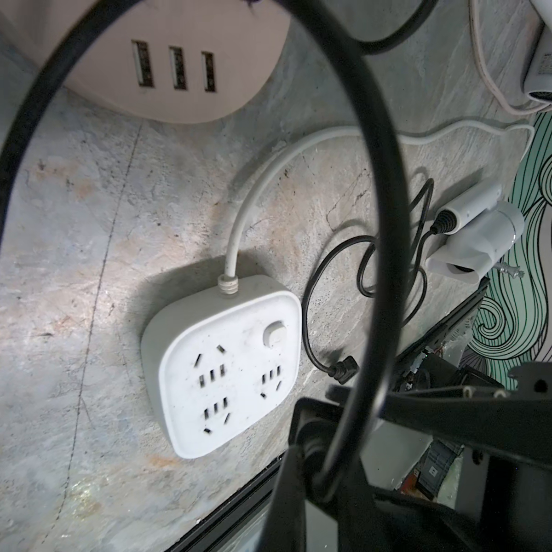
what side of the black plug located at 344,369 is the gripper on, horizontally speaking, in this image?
Left
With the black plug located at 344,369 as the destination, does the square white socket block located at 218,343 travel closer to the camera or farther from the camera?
Farther
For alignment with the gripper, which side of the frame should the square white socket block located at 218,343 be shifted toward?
Right
